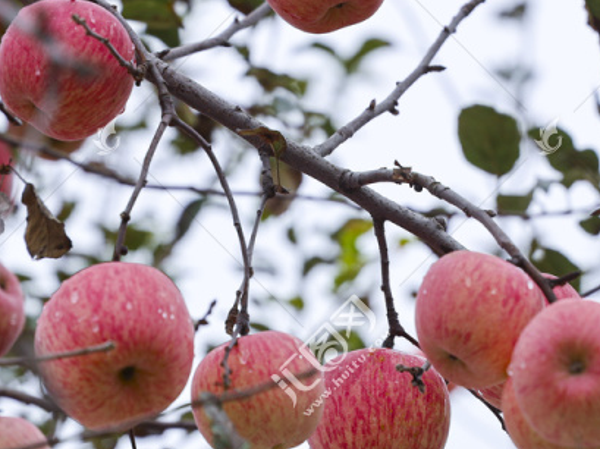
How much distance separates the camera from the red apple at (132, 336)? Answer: About 58.6 cm.
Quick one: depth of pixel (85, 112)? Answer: About 62.4 cm.
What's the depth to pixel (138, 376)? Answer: About 61.1 cm.
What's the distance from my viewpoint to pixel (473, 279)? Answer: About 60.4 cm.
